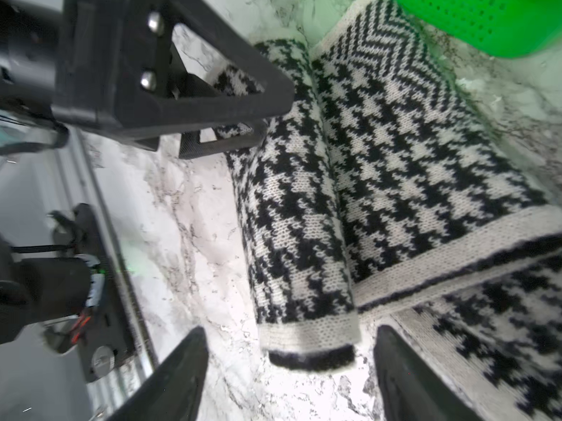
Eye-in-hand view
Input: To point directly at the green basket at (508, 24), which way does the arm need to shift in the wrist camera view, upward or downward?
Output: Move up in the image.
Input: Tell me the along-axis distance from the gripper's tips to the green basket at (508, 24).
Output: Approximately 13.7 centimeters.
Input: Which direction, left or right, aligns the end effector with the green basket at (508, 24)?
Output: That's right.
